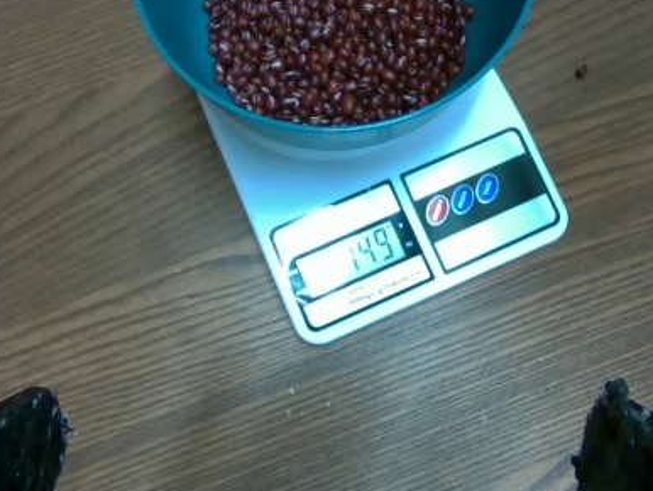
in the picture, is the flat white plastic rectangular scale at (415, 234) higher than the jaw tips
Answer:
Yes
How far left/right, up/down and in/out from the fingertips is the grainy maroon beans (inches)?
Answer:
Right 0.1 in, up 1.9 in, forward 8.4 in
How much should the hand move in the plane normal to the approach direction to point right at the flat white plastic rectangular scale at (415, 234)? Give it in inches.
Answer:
Right 1.7 in, down 2.1 in
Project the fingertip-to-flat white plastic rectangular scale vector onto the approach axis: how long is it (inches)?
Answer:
Roughly 7.1 in
